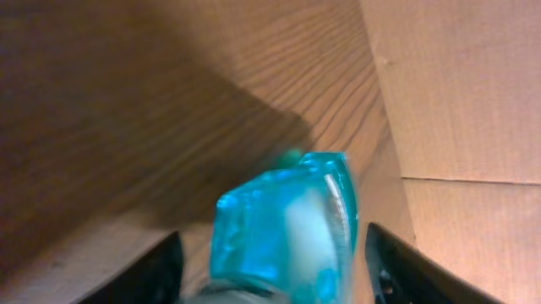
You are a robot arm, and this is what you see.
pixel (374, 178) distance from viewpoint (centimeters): 30.3
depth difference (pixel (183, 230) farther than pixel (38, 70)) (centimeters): 3.8
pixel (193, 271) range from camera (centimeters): 13.6
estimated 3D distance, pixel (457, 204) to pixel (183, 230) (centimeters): 35.5
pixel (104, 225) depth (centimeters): 10.8
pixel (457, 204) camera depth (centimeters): 34.6
